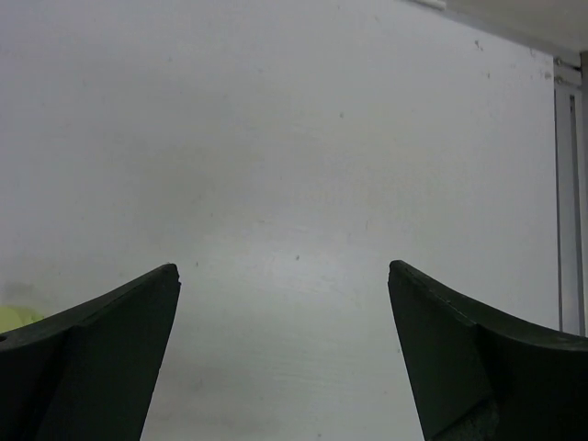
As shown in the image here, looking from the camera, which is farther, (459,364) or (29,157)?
(29,157)

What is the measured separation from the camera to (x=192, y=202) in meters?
0.317

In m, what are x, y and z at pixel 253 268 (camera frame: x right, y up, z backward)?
(-0.037, -0.040, -0.316)

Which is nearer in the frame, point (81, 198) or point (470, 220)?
point (81, 198)

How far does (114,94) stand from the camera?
32.4 centimetres

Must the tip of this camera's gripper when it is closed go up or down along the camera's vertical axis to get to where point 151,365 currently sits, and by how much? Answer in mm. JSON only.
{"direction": "down", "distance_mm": 28}

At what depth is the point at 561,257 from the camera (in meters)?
0.401

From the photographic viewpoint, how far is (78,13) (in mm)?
333

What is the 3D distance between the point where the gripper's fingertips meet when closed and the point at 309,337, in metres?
0.183

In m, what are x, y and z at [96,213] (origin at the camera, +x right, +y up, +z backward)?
(-0.165, 0.008, -0.298)

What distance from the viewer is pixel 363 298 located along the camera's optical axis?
0.332 m

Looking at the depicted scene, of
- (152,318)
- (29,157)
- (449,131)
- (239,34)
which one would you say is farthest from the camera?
(449,131)

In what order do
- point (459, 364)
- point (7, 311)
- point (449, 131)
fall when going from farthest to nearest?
point (449, 131) > point (7, 311) > point (459, 364)

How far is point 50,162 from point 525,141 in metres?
0.488

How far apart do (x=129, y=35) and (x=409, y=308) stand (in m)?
0.358

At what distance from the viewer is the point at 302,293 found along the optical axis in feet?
1.053

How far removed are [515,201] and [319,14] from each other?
29.8cm

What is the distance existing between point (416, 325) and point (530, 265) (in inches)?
13.41

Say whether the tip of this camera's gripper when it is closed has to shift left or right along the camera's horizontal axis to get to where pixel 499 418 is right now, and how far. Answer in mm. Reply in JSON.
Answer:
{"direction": "right", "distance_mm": 44}

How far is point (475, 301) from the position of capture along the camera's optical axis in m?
0.098

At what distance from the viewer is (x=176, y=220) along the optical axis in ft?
1.021

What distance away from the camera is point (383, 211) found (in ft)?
1.169

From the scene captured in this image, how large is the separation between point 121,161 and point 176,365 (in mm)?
177

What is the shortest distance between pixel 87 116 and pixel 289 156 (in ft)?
0.596

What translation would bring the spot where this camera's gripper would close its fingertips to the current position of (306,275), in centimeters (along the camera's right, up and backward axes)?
(1.5, -2.7, -17.6)

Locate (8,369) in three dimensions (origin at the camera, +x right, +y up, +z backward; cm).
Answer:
(-5.0, -2.5, -6.2)

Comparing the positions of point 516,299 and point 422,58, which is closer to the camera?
point 516,299
